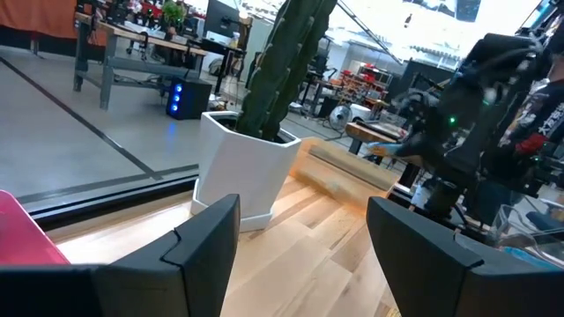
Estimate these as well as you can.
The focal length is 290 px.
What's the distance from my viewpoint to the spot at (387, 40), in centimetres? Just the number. 483.1
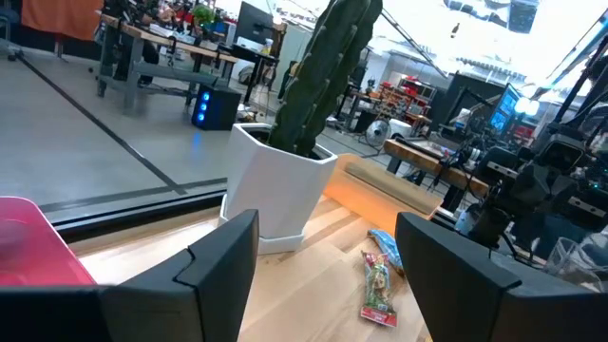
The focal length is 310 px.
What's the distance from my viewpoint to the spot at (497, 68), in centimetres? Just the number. 456.5
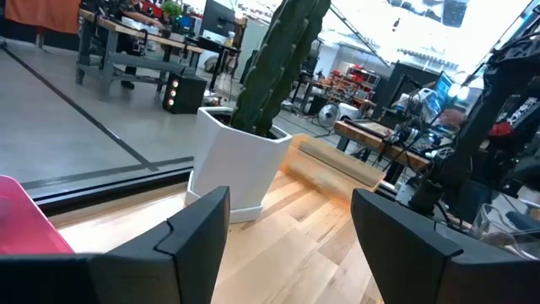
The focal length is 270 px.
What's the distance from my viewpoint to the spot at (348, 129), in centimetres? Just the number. 176.1
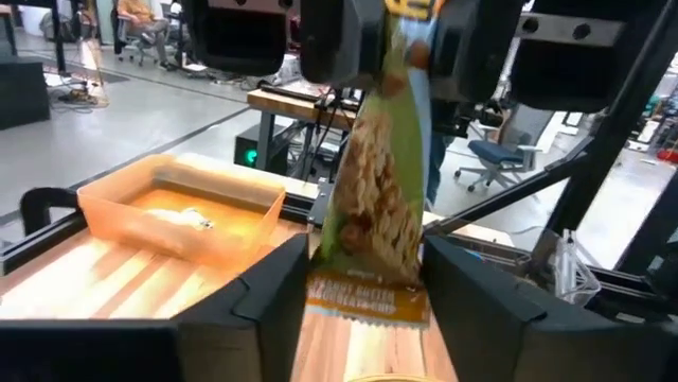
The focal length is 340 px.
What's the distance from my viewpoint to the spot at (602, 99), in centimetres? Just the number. 14.4
